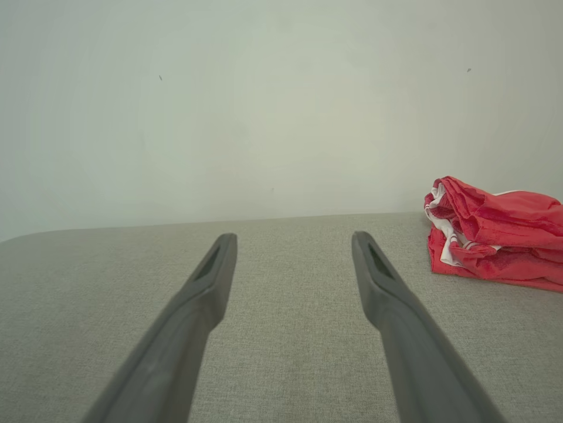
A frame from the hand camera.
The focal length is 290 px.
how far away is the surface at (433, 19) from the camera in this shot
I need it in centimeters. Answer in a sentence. The image puts the surface at (433, 19) at a depth of 48.7 cm.
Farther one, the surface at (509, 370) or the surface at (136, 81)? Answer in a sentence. Between the surface at (509, 370) and the surface at (136, 81), the object deeper in the scene is the surface at (136, 81).
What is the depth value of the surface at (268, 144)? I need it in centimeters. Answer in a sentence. The surface at (268, 144) lies at roughly 61.5 cm from the camera.
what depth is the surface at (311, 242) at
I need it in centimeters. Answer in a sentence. The surface at (311, 242) has a depth from the camera of 40.0 cm.
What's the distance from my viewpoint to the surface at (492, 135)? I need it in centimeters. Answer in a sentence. The camera is separated from the surface at (492, 135) by 53.4 cm.
